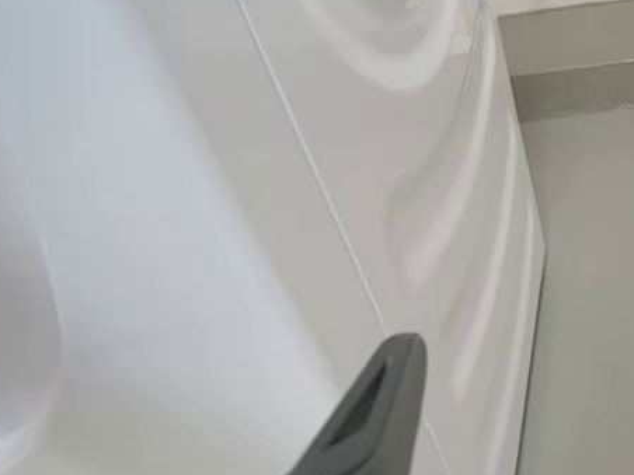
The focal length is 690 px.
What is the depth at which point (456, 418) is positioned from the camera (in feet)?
1.364

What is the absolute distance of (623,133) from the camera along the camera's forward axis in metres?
0.943

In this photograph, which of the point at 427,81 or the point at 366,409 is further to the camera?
the point at 427,81

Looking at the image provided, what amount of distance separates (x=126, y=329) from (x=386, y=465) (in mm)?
229

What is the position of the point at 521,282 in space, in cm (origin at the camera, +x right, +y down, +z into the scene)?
(18.5, 4.1, 62.9)

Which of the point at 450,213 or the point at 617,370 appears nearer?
the point at 450,213

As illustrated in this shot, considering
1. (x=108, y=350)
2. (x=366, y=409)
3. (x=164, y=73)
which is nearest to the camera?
(x=366, y=409)

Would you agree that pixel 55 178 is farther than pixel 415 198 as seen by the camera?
No

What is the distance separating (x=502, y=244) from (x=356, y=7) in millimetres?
287

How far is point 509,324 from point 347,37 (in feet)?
1.079

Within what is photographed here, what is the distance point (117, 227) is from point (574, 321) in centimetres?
53.2

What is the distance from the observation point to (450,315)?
0.431m

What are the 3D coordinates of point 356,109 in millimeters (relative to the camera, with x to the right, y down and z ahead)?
(19, -59, 334)

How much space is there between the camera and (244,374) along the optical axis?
299mm

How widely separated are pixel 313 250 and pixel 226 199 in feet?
0.168

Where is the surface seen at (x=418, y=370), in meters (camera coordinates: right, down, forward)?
(0.015, 0.020, 0.105)

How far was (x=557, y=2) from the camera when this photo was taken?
1.192m

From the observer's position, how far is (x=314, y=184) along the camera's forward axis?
0.961 feet

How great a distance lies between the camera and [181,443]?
34.7cm

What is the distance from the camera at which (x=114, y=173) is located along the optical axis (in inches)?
9.90

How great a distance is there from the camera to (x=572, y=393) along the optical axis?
60.6 centimetres

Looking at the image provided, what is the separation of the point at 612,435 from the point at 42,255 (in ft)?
1.488

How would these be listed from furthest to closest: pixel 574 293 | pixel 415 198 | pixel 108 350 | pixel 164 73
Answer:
pixel 574 293 > pixel 415 198 > pixel 108 350 > pixel 164 73
